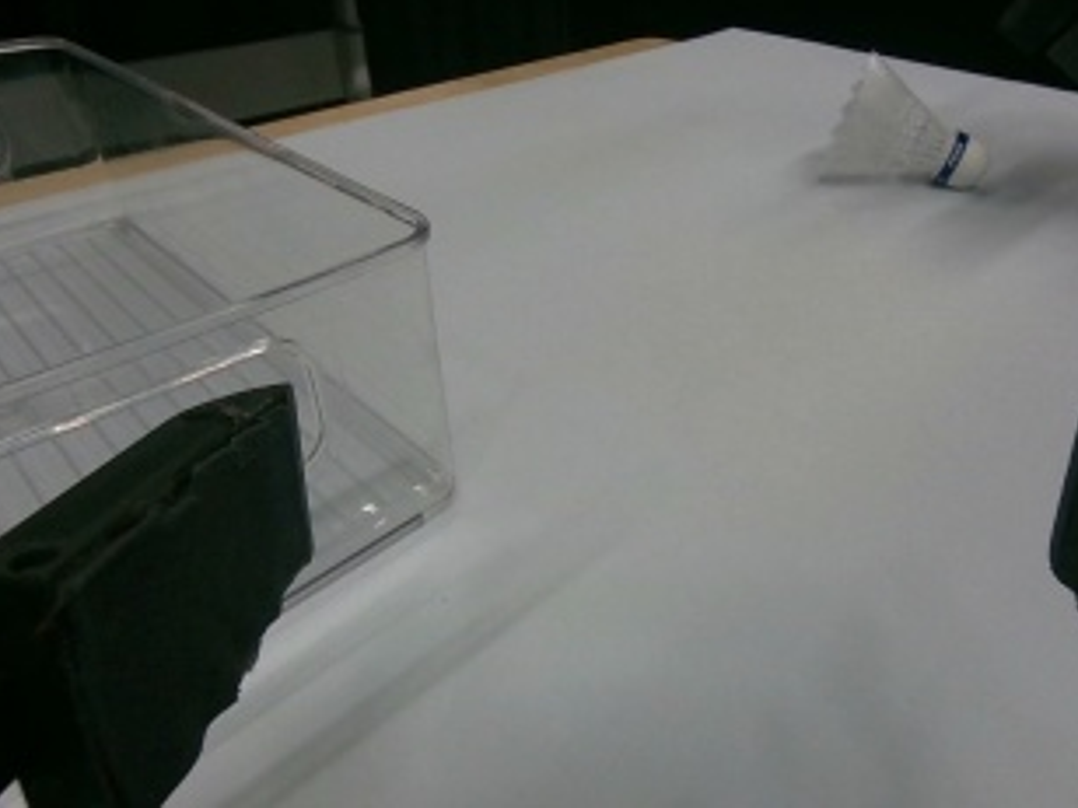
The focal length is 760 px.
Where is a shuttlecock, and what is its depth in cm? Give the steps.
Position in the image: (897, 134)
Edges: (842, 113), (977, 180)
Size in the image = √((977 − 842)² + (180 − 113)²) = 151 px
Actual size ≈ 7.6 cm
Depth = focal length × actual size / size in the image = 760 × 7.6 / 151 = 38.3 cm
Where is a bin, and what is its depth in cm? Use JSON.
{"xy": [131, 358], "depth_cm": 12.3}
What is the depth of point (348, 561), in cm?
18.3
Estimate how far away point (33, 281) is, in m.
0.294
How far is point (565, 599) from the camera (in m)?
0.181
